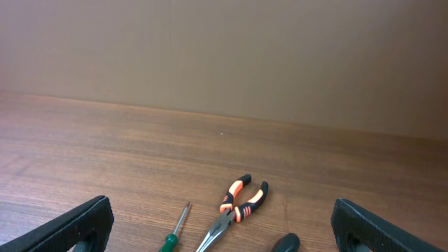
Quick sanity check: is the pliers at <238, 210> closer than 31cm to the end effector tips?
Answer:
Yes.
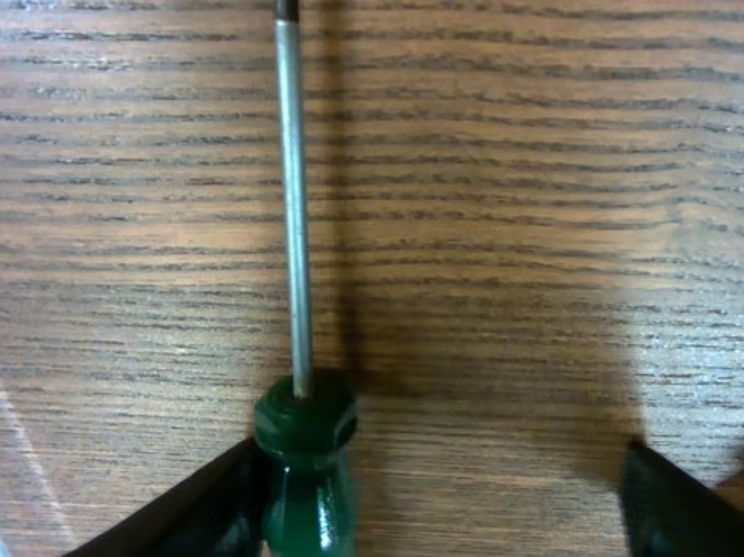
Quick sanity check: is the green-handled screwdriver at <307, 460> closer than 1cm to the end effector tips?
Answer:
No.
